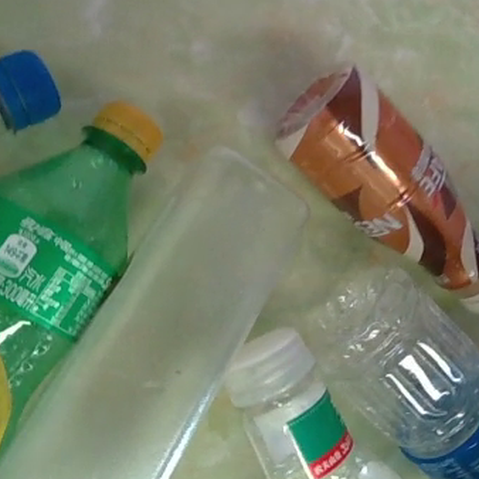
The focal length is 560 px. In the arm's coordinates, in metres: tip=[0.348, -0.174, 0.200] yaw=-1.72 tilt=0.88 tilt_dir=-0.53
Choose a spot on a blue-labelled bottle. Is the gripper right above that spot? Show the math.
Blue-labelled bottle: pixel (459, 400)
Spot straight below the gripper: (141, 341)
Gap right in the picture ≈ 0.147 m
Gap up in the picture ≈ -0.024 m
Picture right, in the arm's axes = (cos(yaw), sin(yaw)) = (cos(-1.72), sin(-1.72)) = (-0.149, -0.989)
Picture up, in the arm's axes = (-sin(yaw), cos(yaw)) = (0.989, -0.149)
Move = gap right * picture right + gap up * picture up = 0.147 * (-0.149, -0.989) + (-0.024) * (0.989, -0.149) = (-0.046, -0.142) m
Goal = tip + move = (0.348, -0.174) + (-0.046, -0.142) = (0.302, -0.316) m
Distance to move = sqrt((-0.046)^2 + (-0.142)^2) = 0.149 m
Lined up (within 0.02 m)? 0.149 >= 0.02, so no
